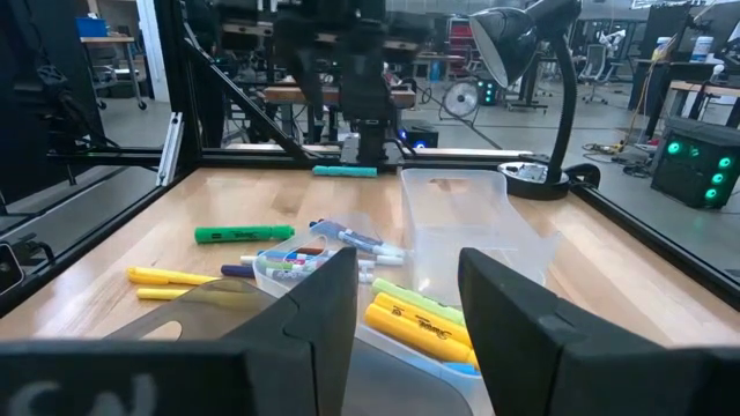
the spot at column 184, row 58 depth (from camera) - 68.3 cm.
distance between the spot at column 184, row 58 and the spot at column 508, row 305 - 77.2 cm.
the spot at column 695, row 321 z-depth - 36.3 cm.
farther target (the spot at column 408, row 334, the spot at column 508, row 305) - The spot at column 408, row 334.
the spot at column 695, row 321–the spot at column 482, row 201 distance - 26.1 cm.
range to the spot at column 482, row 201 - 53.1 cm.
